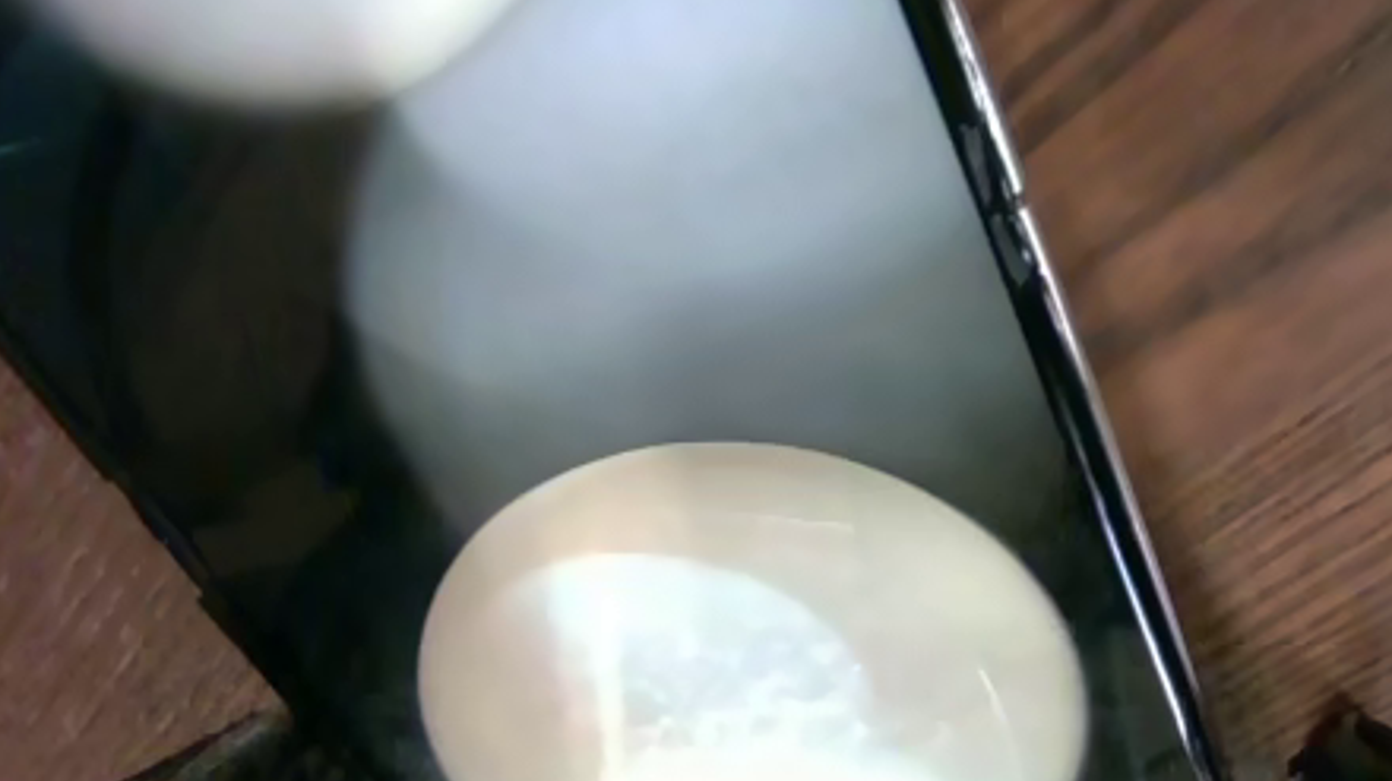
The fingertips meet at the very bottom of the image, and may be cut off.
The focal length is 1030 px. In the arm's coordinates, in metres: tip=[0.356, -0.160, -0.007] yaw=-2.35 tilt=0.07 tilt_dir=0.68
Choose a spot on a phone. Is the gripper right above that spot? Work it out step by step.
Phone: at (662, 232)
Going straight down, the gripper lands at: (839, 769)
Error right in the picture ~ -0.013 m
Error up in the picture ~ 0.052 m
Picture right, in the arm's axes = (cos(yaw), sin(yaw)) = (cos(-2.35), sin(-2.35)) = (-0.703, -0.711)
Picture up, in the arm's axes = (-sin(yaw), cos(yaw)) = (0.711, -0.703)
Move = error right * picture right + error up * picture up = -0.013 * (-0.703, -0.711) + 0.052 * (0.711, -0.703) = (0.046, -0.027) m
Target = tip + move = (0.356, -0.160) + (0.046, -0.027) = (0.402, -0.187) m
Distance to move = sqrt(0.046**2 + (-0.027)**2) = 0.053 m
Lined up (within 0.02 m)? 0.053 >= 0.02, so no
